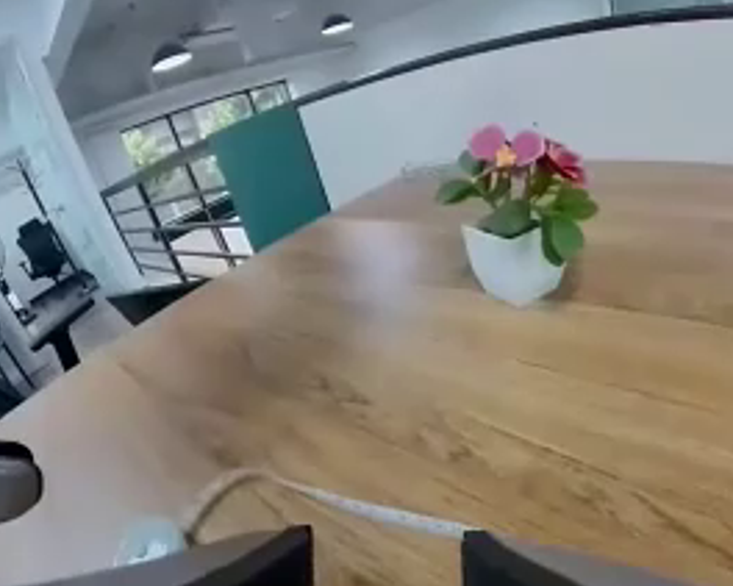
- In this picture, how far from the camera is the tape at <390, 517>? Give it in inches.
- 8.0 in.
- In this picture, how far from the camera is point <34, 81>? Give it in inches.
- 100.2 in.
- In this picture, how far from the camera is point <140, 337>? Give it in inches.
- 20.3 in.
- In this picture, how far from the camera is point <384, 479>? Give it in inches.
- 8.9 in.
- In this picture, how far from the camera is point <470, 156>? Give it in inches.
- 12.4 in.
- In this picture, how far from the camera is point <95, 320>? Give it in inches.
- 140.3 in.
